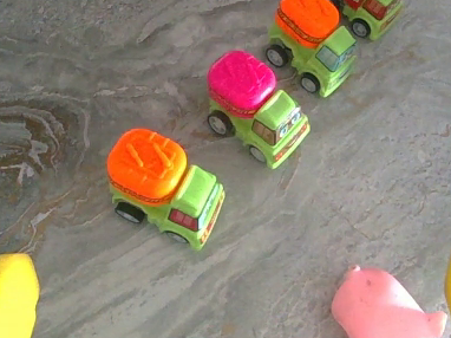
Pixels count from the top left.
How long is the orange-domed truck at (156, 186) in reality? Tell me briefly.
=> Probably 5 cm.
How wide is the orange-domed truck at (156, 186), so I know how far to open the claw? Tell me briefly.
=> My estimate is 3 cm.
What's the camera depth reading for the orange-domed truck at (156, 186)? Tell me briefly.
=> 18 cm.
